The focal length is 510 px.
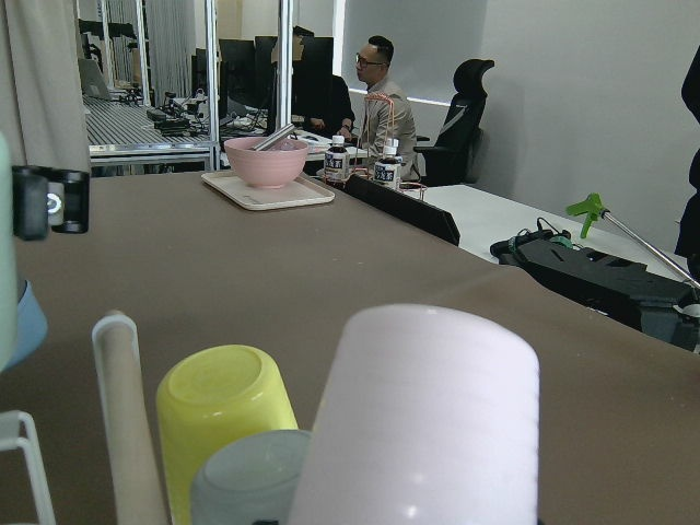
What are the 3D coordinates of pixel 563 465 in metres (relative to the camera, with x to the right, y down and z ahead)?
(0.176, 0.169, 0.418)

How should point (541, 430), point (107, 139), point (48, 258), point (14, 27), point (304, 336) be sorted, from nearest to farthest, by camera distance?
point (541, 430) < point (304, 336) < point (48, 258) < point (14, 27) < point (107, 139)

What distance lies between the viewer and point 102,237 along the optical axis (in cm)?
83.6

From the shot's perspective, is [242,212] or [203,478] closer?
[203,478]

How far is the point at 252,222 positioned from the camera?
0.956m

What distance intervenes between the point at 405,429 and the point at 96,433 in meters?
0.393

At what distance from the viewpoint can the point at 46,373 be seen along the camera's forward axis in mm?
491

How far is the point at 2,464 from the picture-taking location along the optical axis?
38.3cm

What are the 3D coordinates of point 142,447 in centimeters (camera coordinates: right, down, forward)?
(-7.6, 6.8, 18.3)

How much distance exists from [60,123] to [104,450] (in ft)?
4.613

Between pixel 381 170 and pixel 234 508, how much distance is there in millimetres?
1057

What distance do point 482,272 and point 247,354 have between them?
59.6cm

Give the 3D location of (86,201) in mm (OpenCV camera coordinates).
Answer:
(-115, -26, 220)

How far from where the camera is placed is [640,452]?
437 millimetres

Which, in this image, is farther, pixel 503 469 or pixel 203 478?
pixel 203 478

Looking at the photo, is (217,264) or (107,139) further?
(107,139)

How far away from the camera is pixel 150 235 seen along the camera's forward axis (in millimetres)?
861

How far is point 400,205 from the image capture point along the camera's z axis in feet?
3.393

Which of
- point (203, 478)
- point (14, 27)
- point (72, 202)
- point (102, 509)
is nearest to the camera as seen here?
point (203, 478)

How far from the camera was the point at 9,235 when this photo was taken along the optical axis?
0.608ft

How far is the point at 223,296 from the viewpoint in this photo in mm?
665

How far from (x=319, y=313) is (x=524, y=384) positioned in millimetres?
523

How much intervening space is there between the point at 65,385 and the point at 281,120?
1046mm
